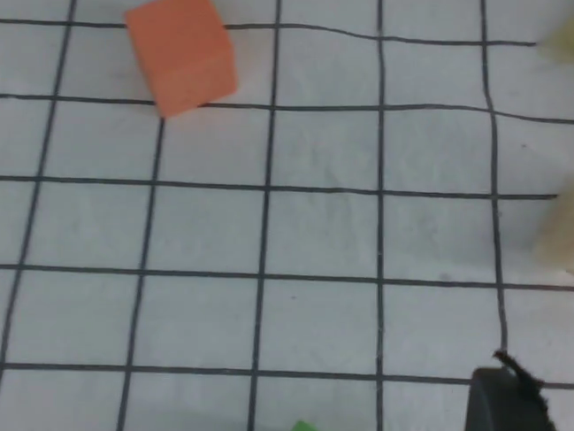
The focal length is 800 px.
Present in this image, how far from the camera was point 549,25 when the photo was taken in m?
0.381

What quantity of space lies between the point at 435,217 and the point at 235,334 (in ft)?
0.321

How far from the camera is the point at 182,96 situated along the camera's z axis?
34.2 centimetres

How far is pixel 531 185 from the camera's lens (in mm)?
346

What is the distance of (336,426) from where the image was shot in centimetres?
29.8

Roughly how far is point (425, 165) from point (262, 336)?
0.344 feet

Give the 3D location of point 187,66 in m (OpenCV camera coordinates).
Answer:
(-0.041, -0.061, 0.327)

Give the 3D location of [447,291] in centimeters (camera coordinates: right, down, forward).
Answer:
(6.5, 3.1, 32.3)

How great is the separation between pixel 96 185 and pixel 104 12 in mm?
90

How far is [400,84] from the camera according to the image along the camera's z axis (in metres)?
0.363

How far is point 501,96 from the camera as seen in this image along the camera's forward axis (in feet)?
1.193

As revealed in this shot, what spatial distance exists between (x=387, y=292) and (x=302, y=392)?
2.11 inches

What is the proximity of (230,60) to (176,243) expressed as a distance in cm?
8.0

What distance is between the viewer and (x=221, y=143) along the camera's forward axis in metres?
0.347

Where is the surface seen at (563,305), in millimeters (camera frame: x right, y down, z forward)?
(111, 36, 324)

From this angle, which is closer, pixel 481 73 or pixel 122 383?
pixel 122 383

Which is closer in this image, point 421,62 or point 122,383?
point 122,383

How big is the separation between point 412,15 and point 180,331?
0.185 meters

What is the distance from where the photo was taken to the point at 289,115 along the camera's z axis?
0.354m

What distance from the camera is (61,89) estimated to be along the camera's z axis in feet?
1.165
